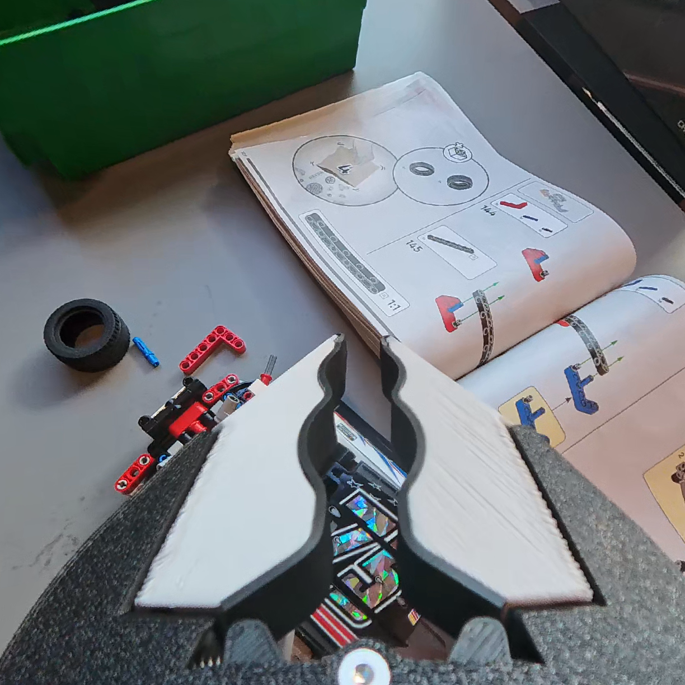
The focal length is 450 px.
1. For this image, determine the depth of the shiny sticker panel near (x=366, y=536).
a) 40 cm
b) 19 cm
b
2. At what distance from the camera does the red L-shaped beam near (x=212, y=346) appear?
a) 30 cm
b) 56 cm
a
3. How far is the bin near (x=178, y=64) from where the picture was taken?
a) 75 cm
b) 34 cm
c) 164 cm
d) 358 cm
b
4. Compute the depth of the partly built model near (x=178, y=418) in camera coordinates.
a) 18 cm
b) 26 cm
b
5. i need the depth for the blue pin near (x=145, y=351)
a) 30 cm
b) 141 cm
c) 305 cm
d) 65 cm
a
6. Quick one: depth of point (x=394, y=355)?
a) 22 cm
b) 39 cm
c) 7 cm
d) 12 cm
d
